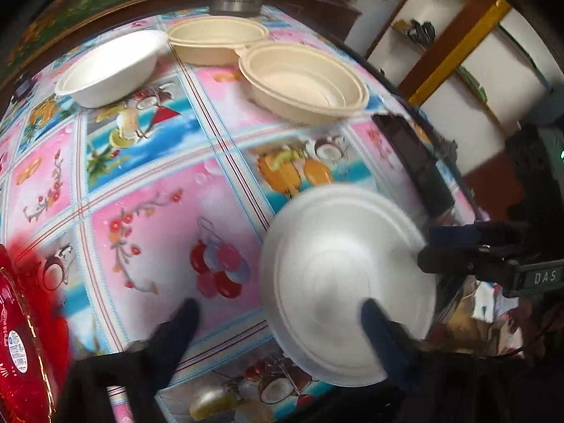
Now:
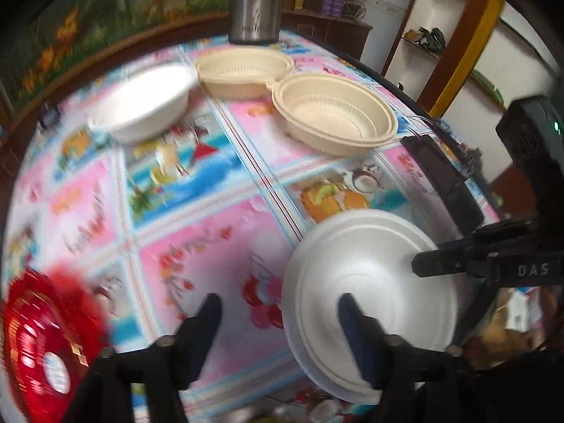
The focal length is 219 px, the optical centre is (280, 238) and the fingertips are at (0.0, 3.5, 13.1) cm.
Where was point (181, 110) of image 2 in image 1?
[147, 74]
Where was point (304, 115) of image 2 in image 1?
[271, 82]
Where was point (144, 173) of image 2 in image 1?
[103, 137]
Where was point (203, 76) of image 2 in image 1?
[173, 40]
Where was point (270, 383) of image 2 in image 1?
[218, 357]
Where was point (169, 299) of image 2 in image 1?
[117, 265]
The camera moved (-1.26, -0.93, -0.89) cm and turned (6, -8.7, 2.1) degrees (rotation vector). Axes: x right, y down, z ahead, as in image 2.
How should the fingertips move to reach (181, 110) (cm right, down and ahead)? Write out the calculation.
In image 1: (147, 74)
Lens distortion: too large to triangulate
Depth by eye ≈ 20.9 cm
Right of the camera ≈ -11.8 cm
Down from the camera ≈ -15.4 cm
From the fingertips = (right, down, depth) - fingertips = (-11.8, -15.4, 20.9) - (0.0, 3.5, 13.1) = (-11.8, -18.9, 7.8) cm
Between the fingers? no
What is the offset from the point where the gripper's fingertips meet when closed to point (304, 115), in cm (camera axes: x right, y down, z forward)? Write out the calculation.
In image 1: (271, 82)
Lens distortion: too large to triangulate
Depth by eye ≈ 25.0 cm
Right of the camera ≈ 3.1 cm
Down from the camera ≈ -15.9 cm
From the fingertips = (right, down, depth) - fingertips = (3.1, -15.9, 25.0) - (0.0, 3.5, 13.1) = (3.1, -19.4, 11.9) cm
Between the fingers? no
